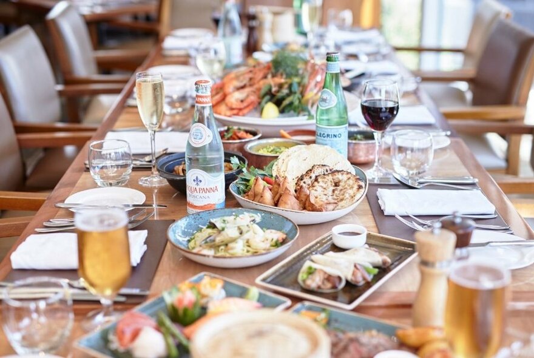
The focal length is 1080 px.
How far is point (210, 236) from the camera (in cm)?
215.1
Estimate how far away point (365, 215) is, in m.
2.37
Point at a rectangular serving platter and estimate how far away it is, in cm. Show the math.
Location: (350, 290)
Opposite edges: (258, 284), (414, 256)
Size in pixels = sqrt((414 - 258)^2 + (284 - 256)^2) = 158 px
True size ≈ 30.0 cm
Depth = focal length * true size / size in pixels = 1080 * 30.0 / 158 = 205.1 cm
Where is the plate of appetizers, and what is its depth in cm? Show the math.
Location: (339, 270)
Opposite edges: (256, 283), (414, 255)
Size in pixels = sqrt((414 - 256)^2 + (283 - 255)^2) = 160 px
True size ≈ 30.1 cm
Depth = focal length * true size / size in pixels = 1080 * 30.1 / 160 = 203.2 cm
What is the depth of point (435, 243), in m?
1.77
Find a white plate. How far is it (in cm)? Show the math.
Location: (282, 122)
Opposite edges: (221, 123), (360, 110)
Size in pixels = sqrt((360 - 221)^2 + (123 - 110)^2) = 140 px
True size ≈ 39.0 cm
Depth = focal length * true size / size in pixels = 1080 * 39.0 / 140 = 300.9 cm
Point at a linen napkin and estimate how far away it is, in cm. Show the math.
Location: (64, 250)
Opposite edges: (11, 255), (145, 244)
Size in pixels = sqrt((145 - 11)^2 + (255 - 244)^2) = 134 px
True size ≈ 26.5 cm
Depth = focal length * true size / size in pixels = 1080 * 26.5 / 134 = 213.6 cm
